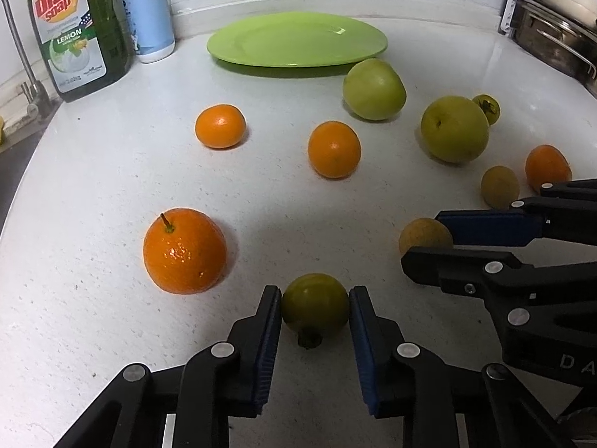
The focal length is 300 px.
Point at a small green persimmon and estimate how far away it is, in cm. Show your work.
Pixel: (315, 305)
Edge pixels: (287, 324), (345, 288)
Apparent size = sqrt((345 - 287)**2 + (324 - 288)**2) = 68 px
True size ~ 2.7 cm
Depth = focal length * true size / apparent size = 300 * 2.7 / 68 = 11.9 cm
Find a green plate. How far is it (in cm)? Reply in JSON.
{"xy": [298, 38], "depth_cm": 34.1}
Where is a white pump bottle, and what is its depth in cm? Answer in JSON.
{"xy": [147, 8], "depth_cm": 26.1}
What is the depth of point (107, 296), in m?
0.132
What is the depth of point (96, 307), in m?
0.128
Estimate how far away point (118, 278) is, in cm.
13.9
